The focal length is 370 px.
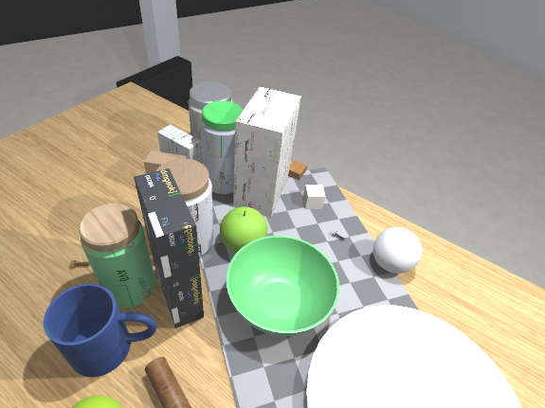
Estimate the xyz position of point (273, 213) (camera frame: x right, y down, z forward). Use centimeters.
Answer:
(0.1, 1.6, 61.5)

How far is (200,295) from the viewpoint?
43.6 cm

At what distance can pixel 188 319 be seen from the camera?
46.1 cm

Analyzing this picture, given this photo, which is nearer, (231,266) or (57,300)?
(57,300)

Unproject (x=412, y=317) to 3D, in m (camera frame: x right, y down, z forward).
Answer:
(0.183, 0.149, 0.487)

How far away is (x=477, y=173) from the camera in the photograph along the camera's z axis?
6.760 feet

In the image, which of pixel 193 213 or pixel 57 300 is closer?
pixel 57 300

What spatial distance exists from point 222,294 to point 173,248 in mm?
168

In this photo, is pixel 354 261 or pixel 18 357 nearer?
pixel 18 357

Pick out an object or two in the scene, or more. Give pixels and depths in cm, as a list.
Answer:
- mug (85,321): 44.1 cm
- block (314,196): 61.0 cm
- jar (219,143): 55.3 cm

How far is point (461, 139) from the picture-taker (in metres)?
2.285

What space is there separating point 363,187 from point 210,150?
56.48 inches

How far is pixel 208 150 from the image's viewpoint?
569 mm

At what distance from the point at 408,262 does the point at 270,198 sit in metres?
0.219

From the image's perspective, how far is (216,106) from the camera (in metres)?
0.559

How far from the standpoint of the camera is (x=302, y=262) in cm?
51.8

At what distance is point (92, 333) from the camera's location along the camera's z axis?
1.456 feet

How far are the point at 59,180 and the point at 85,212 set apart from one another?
3.83 inches
